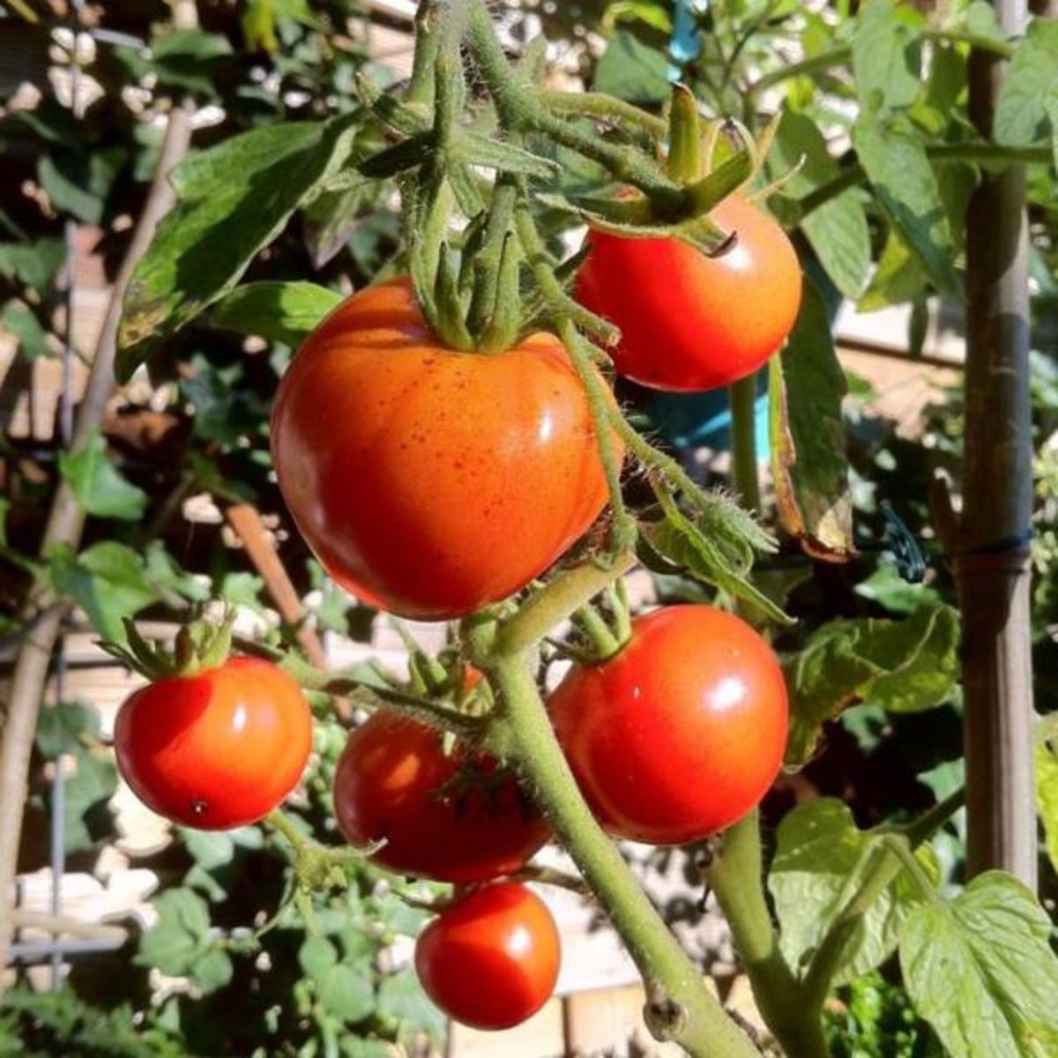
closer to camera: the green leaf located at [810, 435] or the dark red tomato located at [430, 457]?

The dark red tomato

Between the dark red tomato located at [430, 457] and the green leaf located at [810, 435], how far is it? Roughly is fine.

0.19 metres

